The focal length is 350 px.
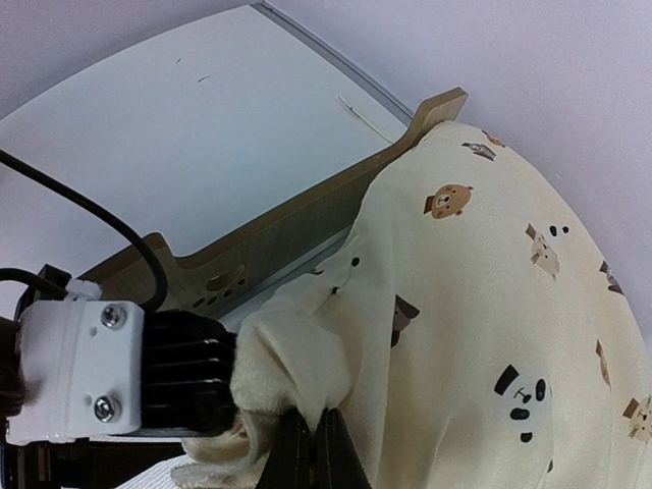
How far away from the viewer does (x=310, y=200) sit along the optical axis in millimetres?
280

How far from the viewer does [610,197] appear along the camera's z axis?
1.148 feet

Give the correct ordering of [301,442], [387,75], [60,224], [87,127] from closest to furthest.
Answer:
[301,442]
[60,224]
[87,127]
[387,75]

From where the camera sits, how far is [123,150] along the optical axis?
371mm

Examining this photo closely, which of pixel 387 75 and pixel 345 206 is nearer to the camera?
pixel 345 206

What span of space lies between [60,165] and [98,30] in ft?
0.808

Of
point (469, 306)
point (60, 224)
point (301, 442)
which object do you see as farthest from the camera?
point (60, 224)

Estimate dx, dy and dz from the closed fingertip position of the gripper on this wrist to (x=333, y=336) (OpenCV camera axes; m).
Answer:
(0.006, -0.021, 0.022)

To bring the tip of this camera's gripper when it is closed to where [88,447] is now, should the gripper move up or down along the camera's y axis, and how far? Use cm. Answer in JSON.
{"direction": "down", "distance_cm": 2.9}

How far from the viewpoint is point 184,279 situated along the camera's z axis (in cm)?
23.8

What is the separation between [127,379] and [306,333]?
0.053m

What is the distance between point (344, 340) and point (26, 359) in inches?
4.39

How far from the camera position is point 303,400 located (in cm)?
8.5

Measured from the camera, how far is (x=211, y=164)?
389 mm

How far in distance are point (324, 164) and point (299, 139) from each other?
4.9cm

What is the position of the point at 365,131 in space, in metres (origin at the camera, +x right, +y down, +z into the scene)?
(0.064, -0.156, 0.464)

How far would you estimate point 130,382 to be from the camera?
0.076 metres

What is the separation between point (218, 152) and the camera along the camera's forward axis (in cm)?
39.8

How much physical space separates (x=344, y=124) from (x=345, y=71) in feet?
0.427

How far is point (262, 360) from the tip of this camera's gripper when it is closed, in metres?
0.026

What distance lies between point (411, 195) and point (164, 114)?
1.160 feet

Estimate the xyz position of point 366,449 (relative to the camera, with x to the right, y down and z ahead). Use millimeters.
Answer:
(15, 64, 96)

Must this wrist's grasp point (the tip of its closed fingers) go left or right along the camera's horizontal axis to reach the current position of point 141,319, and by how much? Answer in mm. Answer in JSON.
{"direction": "left", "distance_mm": 49}

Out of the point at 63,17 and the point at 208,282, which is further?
the point at 63,17

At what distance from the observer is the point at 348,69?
1.725 feet

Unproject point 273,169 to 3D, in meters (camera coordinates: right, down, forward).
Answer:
(-0.053, -0.089, 0.404)
